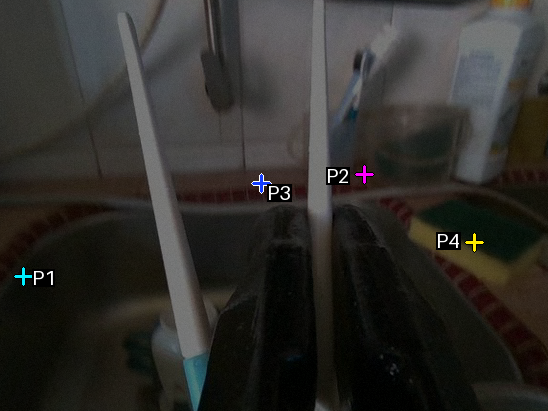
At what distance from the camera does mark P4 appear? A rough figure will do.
324mm or so.
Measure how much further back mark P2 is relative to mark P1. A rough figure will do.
Depth difference is 118mm.
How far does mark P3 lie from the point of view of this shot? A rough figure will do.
I'd say 488mm.
